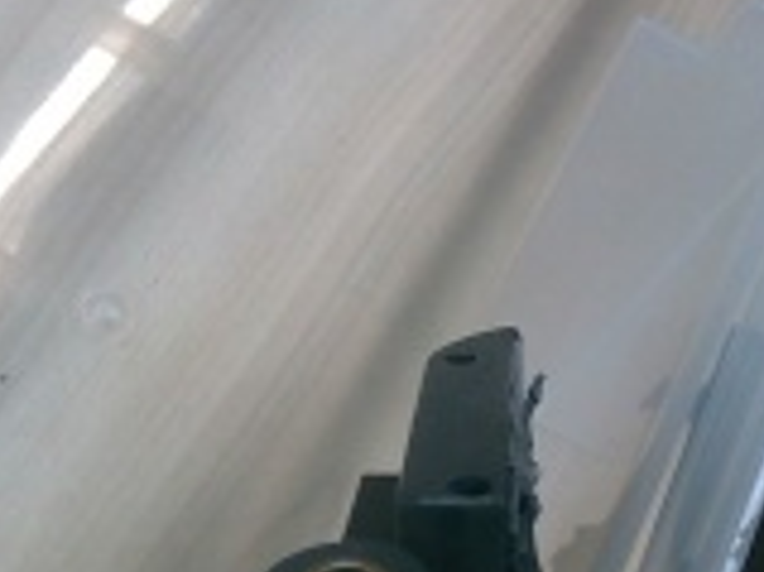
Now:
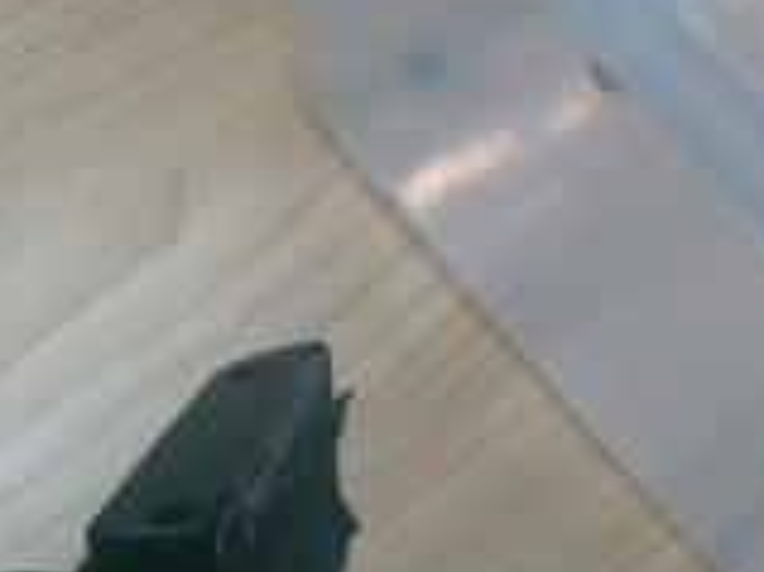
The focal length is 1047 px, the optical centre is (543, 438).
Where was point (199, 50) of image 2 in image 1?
out of view
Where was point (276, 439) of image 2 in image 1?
on the gripper
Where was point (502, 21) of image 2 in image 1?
out of view
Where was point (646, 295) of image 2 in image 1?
out of view
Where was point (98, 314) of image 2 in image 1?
out of view
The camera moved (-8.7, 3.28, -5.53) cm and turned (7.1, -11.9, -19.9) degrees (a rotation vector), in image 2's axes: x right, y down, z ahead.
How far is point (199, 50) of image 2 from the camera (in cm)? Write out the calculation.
Same point in image 1: out of view, so can't triangulate
Estimated depth ≈ 22.2 cm
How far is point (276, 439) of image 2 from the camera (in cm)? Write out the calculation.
Same point in image 1: it moves with the camera, so can't triangulate
Estimated depth ≈ 8.8 cm
